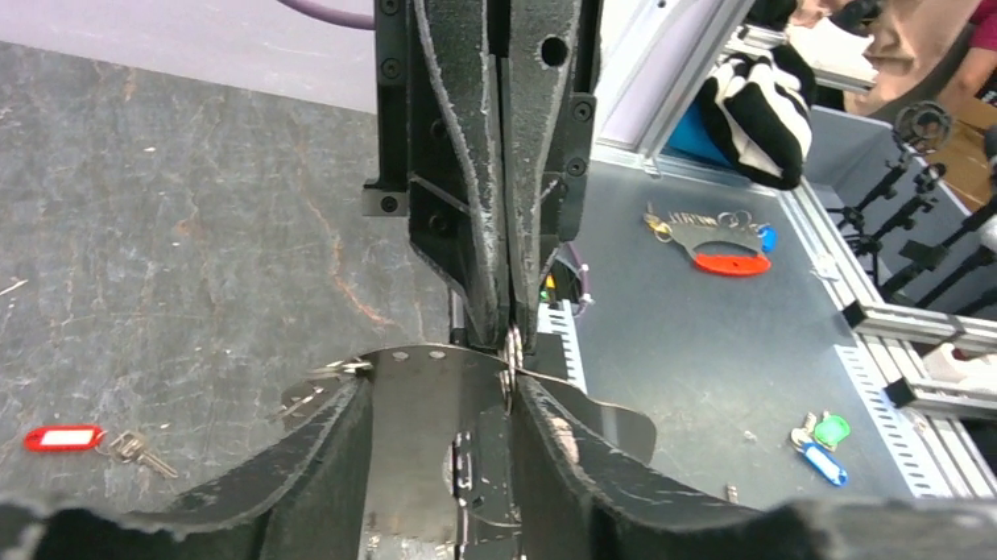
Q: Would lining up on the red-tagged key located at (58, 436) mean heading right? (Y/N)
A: N
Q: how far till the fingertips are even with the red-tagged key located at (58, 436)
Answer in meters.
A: 0.110 m
